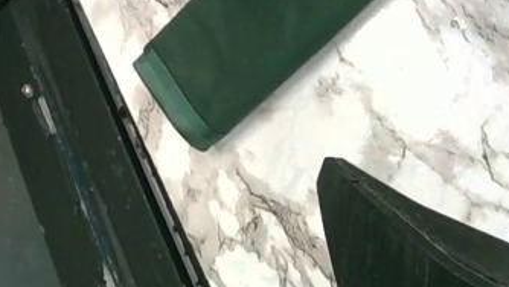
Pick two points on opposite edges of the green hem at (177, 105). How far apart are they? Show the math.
Actual size ≈ 7.4 cm
Opposite edges: (139, 57), (209, 145)
Size in the image = √((209 − 139)² + (145 − 57)²) = 112 px
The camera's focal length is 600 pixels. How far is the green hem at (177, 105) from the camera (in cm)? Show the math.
Distance from the camera = focal length × actual size / size in the image = 600 × 7.4 / 112 = 39.6 cm
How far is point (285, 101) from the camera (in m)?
0.352
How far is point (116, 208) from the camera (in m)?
0.451
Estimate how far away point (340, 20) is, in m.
0.313
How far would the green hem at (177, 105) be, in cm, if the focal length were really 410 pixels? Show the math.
Distance from the camera = focal length × actual size / size in the image = 410 × 7.4 / 112 = 27.1 cm
